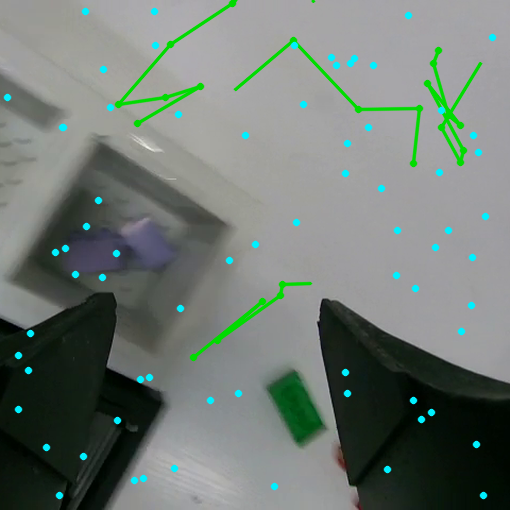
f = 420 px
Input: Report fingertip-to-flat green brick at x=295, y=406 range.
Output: About 9.9 in
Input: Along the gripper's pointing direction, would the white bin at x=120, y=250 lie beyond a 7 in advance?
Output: No
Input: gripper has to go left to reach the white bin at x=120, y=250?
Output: Yes
